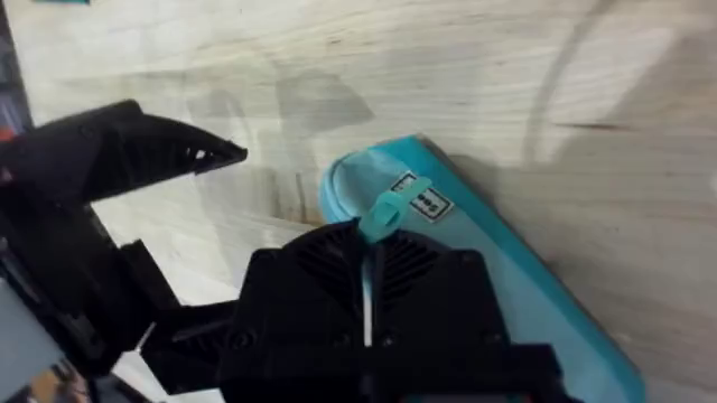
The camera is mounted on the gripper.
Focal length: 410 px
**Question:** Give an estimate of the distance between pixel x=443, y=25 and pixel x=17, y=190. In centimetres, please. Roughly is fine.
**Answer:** Roughly 24 cm.

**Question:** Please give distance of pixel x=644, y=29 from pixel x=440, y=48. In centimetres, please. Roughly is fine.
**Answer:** Roughly 10 cm.

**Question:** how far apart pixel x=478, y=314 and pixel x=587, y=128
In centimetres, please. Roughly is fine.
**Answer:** Roughly 15 cm.

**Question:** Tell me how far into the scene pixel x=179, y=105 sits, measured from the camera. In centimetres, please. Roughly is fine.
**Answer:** Roughly 42 cm.

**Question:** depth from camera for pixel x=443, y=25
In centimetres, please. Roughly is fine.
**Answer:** Roughly 25 cm.

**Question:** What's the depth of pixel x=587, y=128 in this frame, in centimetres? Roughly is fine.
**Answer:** Roughly 22 cm.

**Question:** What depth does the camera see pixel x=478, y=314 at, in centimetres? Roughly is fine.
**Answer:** Roughly 12 cm.

